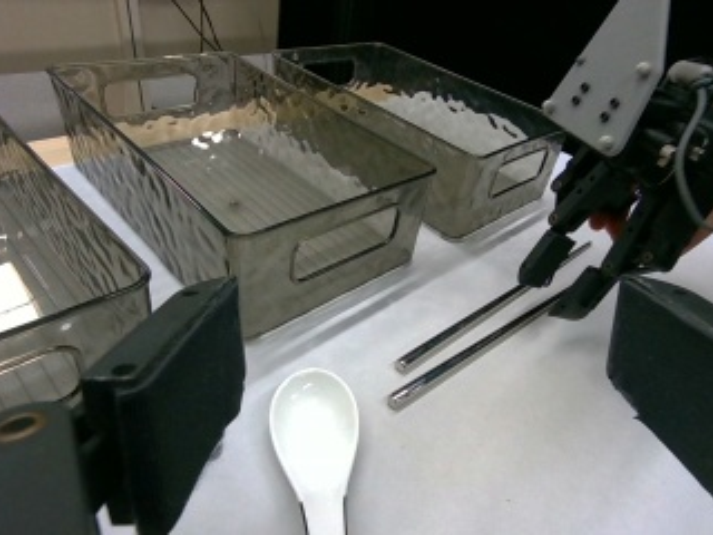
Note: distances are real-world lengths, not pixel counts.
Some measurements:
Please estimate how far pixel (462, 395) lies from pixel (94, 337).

183mm

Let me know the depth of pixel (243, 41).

1655mm

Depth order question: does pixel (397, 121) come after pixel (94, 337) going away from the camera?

yes

